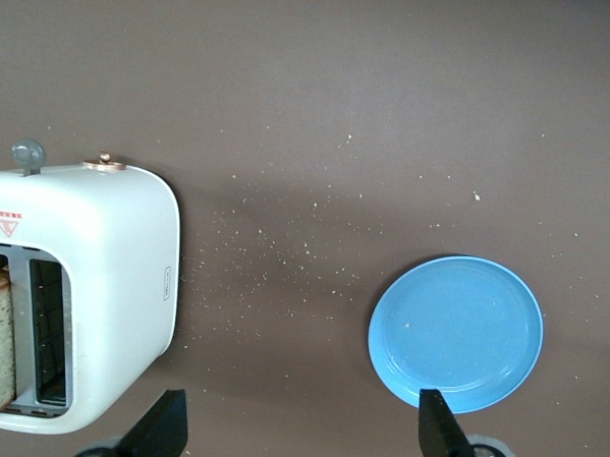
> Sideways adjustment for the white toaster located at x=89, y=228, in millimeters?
left 170
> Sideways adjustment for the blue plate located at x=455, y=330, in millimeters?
right 159
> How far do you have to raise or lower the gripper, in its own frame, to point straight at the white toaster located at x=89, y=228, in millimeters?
up 66
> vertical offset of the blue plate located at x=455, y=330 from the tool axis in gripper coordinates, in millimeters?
down 61
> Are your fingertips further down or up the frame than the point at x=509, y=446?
up
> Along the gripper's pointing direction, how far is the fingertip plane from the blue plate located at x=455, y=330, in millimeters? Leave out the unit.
298
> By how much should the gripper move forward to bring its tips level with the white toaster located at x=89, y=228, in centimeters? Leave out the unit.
13.5
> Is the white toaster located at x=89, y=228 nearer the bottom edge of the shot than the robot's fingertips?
no
